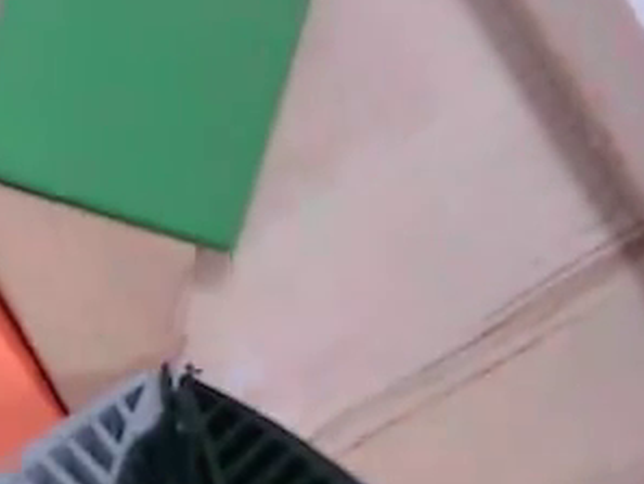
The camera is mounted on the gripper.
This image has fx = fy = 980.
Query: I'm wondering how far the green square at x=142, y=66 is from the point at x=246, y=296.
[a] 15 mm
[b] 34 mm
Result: b
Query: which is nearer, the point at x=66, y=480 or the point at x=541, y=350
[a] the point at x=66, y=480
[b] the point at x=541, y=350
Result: a
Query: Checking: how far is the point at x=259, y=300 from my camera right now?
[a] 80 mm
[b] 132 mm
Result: b
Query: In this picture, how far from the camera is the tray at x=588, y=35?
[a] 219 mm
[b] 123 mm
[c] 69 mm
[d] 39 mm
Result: b
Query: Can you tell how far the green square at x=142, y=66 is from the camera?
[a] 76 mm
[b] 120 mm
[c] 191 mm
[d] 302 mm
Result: b
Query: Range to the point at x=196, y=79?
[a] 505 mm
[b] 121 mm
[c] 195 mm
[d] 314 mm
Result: b
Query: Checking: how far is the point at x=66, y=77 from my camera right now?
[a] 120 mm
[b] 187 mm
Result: a
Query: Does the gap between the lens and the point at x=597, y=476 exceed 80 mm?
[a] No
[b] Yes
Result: b
